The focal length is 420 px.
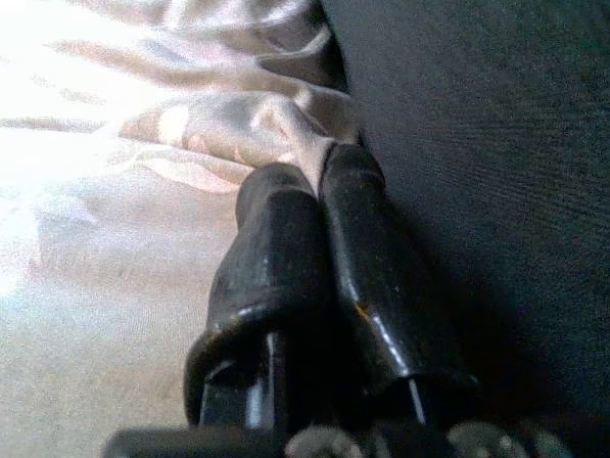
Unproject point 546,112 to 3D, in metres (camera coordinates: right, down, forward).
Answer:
(0.051, -0.025, 0.086)

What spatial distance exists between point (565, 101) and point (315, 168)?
53mm

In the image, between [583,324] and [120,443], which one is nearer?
[120,443]

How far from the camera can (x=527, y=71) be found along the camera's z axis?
88 mm

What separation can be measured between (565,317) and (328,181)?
61 mm

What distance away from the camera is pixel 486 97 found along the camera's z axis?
9.8 cm

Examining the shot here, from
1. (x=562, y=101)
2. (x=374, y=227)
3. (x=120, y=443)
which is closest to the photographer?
(x=120, y=443)

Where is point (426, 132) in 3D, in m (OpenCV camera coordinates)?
(0.038, -0.030, 0.126)

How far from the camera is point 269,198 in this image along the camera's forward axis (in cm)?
6.5

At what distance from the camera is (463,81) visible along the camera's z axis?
107 millimetres

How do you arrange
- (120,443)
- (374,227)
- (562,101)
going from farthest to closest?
1. (562,101)
2. (374,227)
3. (120,443)

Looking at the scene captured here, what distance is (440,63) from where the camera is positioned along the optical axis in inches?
4.70

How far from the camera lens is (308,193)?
2.70 inches

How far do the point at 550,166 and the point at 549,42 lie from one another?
25 millimetres

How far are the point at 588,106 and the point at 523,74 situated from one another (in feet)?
0.05

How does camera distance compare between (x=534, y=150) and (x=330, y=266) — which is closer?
(x=330, y=266)

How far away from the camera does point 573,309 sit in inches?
3.39

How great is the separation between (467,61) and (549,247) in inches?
2.03

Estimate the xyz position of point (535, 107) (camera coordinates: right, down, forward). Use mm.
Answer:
(50, -26, 88)

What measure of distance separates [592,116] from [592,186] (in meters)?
0.01

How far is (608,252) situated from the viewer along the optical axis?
7.9 centimetres

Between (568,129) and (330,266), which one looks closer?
(330,266)

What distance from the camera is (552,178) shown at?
88mm
